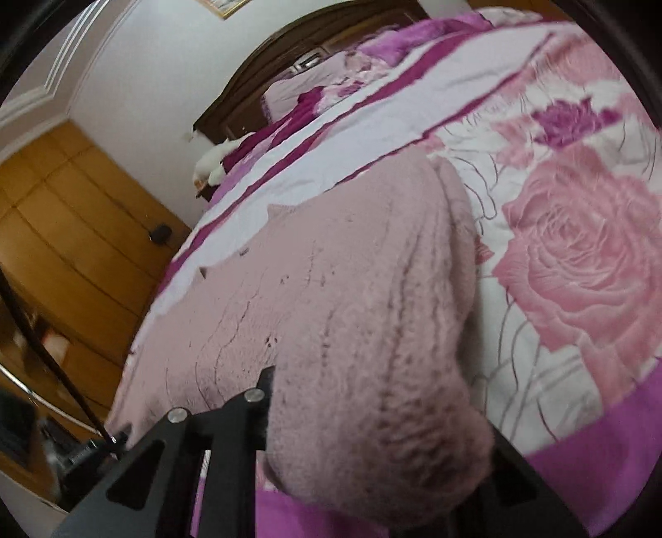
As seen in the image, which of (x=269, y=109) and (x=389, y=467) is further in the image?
(x=269, y=109)

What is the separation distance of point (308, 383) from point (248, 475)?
0.111 feet

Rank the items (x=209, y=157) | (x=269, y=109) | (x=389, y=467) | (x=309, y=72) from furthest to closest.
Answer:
1. (x=209, y=157)
2. (x=269, y=109)
3. (x=309, y=72)
4. (x=389, y=467)

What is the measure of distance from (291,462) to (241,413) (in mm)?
24

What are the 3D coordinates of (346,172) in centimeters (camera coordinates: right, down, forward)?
(2.8, -11.7, 25.0)

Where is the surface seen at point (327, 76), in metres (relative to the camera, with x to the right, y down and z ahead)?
(0.049, -1.291, 1.195)

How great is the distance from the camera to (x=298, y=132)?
65.6cm

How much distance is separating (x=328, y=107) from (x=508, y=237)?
0.719 meters

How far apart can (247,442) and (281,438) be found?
10mm

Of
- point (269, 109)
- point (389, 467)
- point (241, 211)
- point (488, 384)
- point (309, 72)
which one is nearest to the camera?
point (389, 467)

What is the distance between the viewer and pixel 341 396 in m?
0.066

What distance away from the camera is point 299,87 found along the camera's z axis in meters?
1.299

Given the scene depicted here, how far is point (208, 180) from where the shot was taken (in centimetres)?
169.0

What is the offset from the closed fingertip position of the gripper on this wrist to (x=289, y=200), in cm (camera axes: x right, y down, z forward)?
(-4.0, -13.9, 17.6)

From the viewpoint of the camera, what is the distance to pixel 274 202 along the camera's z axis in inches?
13.43

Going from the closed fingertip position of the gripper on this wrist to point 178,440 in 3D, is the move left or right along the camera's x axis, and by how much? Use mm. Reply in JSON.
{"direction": "left", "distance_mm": 44}

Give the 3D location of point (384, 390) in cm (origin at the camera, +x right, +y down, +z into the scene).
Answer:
(1.7, 2.9, 6.2)

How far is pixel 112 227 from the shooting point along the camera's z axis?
5.255ft

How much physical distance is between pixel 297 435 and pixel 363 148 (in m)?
0.285

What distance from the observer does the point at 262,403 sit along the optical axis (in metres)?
0.079

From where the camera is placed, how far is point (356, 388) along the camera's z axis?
0.065 meters

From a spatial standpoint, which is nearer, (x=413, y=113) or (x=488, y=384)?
(x=488, y=384)

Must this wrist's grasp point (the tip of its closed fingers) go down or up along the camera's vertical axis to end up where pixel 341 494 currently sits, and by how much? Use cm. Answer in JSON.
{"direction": "down", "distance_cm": 1.8}

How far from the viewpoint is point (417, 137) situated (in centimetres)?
20.3

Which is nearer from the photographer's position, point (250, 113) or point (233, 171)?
point (233, 171)

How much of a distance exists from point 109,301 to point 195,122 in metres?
1.578

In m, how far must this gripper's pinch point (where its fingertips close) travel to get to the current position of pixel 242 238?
0.256
